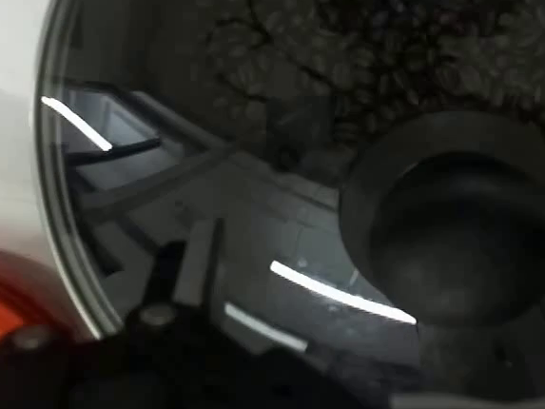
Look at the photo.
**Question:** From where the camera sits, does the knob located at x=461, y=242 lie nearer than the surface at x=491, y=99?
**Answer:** yes

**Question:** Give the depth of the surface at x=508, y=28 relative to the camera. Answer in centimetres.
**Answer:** 25.6 cm

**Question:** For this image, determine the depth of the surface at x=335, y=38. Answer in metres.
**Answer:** 0.264 m

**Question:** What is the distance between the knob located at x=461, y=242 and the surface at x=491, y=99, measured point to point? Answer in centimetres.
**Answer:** 12.1 cm

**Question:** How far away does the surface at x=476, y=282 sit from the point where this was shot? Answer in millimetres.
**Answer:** 162 mm

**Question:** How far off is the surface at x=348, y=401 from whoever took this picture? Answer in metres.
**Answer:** 0.091 m

